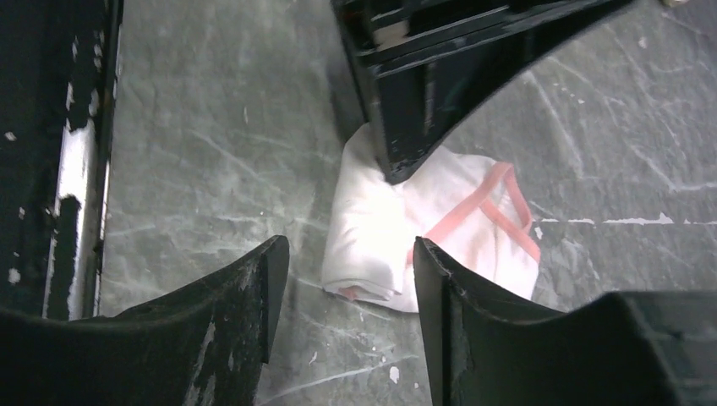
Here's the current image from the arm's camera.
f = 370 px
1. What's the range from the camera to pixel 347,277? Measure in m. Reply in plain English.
0.170 m.
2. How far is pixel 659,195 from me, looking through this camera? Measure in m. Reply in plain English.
Approximately 0.330 m.
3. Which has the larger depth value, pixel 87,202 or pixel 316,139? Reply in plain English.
Pixel 316,139.
